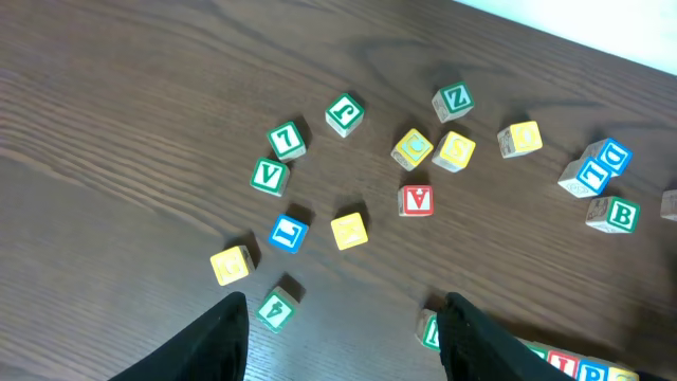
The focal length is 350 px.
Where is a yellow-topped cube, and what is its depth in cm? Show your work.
Location: (349, 229)
Edge pixels: (334, 236), (364, 226)
Size in the image = sqrt((364 - 334)^2 + (236 - 226)^2) = 32 px
Physical size: about 3.1 cm
Distance from the camera = focal length * physical size / size in the image = 350 * 3.1 / 32 = 33.9 cm
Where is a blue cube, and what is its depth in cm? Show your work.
Location: (288, 234)
Edge pixels: (273, 227), (303, 240)
Size in the image = sqrt((303 - 273)^2 + (240 - 227)^2) = 33 px
Physical size: about 3.2 cm
Distance from the camera = focal length * physical size / size in the image = 350 * 3.2 / 33 = 33.9 cm
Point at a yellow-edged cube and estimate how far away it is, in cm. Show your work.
Location: (520, 142)
Edge pixels: (515, 124), (523, 153)
Size in the image = sqrt((523 - 515)^2 + (153 - 124)^2) = 30 px
Physical size: about 3.2 cm
Distance from the camera = focal length * physical size / size in the image = 350 * 3.2 / 30 = 37.3 cm
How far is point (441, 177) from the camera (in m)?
0.380
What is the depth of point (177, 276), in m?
0.360
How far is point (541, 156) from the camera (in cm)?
38.6
